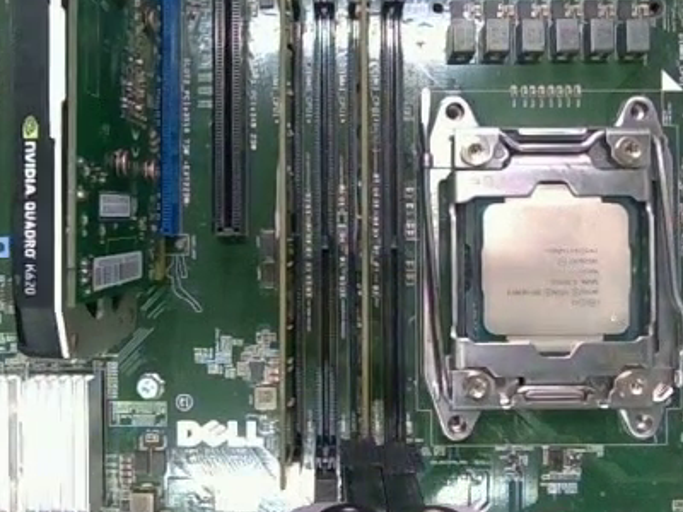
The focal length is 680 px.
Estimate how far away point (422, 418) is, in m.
0.204
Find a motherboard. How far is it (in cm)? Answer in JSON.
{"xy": [245, 135], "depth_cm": 20.4}
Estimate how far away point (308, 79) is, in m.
0.205
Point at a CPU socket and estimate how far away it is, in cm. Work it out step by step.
Position in the image: (552, 301)
Edge pixels: (552, 131), (555, 409)
Size in the image = sqrt((555 - 552)^2 + (409 - 131)^2) = 278 px
True size: about 8.2 cm
Distance = focal length * true size / size in the image = 680 * 8.2 / 278 = 20.1 cm
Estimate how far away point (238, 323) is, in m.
0.205
